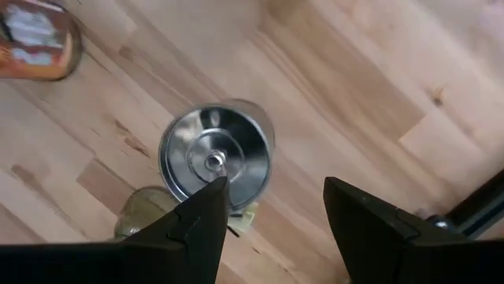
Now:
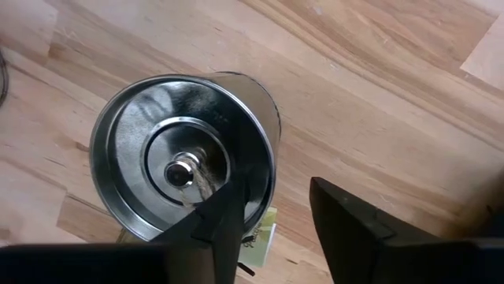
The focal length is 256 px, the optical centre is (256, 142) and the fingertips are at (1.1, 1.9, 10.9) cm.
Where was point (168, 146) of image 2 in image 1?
[209, 144]
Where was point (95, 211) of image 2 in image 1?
[112, 176]
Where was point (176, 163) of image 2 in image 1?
[213, 156]
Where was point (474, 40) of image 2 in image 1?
[410, 125]
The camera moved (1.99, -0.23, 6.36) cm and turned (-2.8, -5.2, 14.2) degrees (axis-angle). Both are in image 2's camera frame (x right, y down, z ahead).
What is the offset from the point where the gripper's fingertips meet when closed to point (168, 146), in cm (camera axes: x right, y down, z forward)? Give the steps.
Same point in image 1: (209, 144)
Lens distortion: small
Without the rotation = (209, 144) rotated by (2.8, 5.2, -14.2) degrees = (233, 140)
Shift in x = 233 - 168 = 65 px
Pixels from centre = 233 - 256 = -23 px
Depth = (focal length · move right - pixels from centre · move ahead) / shift = (256 · 1.99 - (-23) · 6.36) / 65 = (509.44 - (-146.28)) / 65 = 655.72 / 65 = 10.1 cm
Right of the camera = (x - centre x) · depth / focal length = (168 - 256) · 10.1 / 256 = -3.5 cm
Down from the camera = (y - centre y) · depth / focal length = (146 - 142) · 10.1 / 256 = 0.2 cm
From the fingertips = (right, down, depth) - fingertips = (-3.5, 0.2, 10.1) - (1.1, 1.9, 10.9) = (-4.6, -1.7, -0.8) cm
Is that point where the fingertips would close? no
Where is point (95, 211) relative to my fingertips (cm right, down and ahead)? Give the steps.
Same point in image 1: (112, 176)
Lens distortion: small
Without the rotation = (112, 176) rotated by (2.8, 5.2, -14.2) degrees = (152, 192)
Shift in x = 152 - 95 = 57 px
Pixels from centre = 152 - 256 = -104 px
Depth = (focal length · move right - pixels from centre · move ahead) / shift = (256 · 1.99 - (-104) · 6.36) / 57 = (509.44 - (-661.44)) / 57 = 1170.88 / 57 = 20.5 cm
Right of the camera = (x - centre x) · depth / focal length = (95 - 256) · 20.5 / 256 = -12.9 cm
Down from the camera = (y - centre y) · depth / focal length = (211 - 142) · 20.5 / 256 = 5.5 cm
From the fingertips = (right, down, depth) - fingertips = (-12.9, 5.5, 20.5) - (1.1, 1.9, 10.9) = (-14.0, 3.6, 9.6) cm
Is that point where the fingertips would close? no
